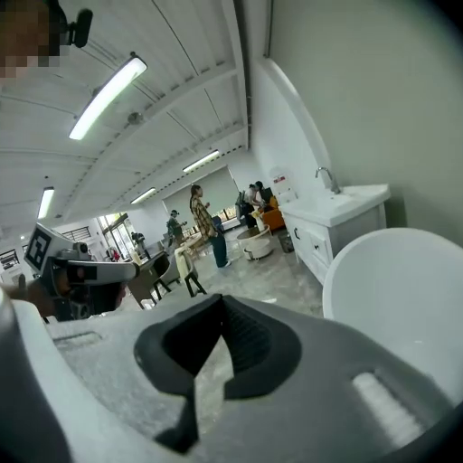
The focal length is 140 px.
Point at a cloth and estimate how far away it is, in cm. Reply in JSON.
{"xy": [203, 219], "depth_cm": 241.4}
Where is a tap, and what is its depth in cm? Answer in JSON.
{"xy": [335, 188], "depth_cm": 96.9}
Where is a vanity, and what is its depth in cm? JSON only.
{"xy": [323, 224], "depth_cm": 66.5}
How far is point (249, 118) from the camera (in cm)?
287.9
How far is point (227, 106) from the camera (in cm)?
240.0
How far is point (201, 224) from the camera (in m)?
2.427
